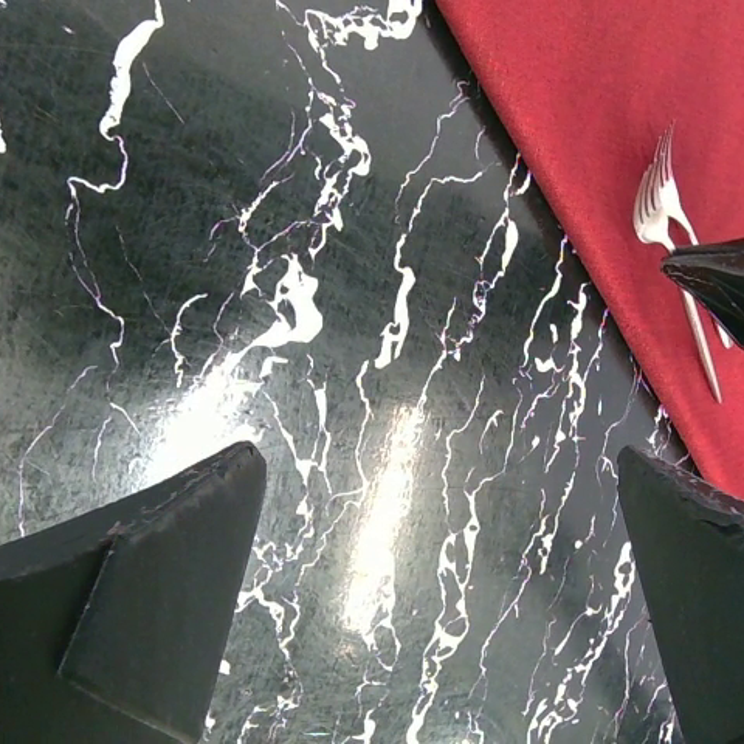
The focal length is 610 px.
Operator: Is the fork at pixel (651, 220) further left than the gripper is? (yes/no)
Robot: No.
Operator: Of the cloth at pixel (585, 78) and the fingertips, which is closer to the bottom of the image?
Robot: The fingertips.
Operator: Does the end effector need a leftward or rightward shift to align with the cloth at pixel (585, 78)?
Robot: right
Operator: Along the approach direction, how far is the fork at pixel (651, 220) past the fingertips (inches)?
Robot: 10.2
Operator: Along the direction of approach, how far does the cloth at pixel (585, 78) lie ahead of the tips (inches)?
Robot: 10.9
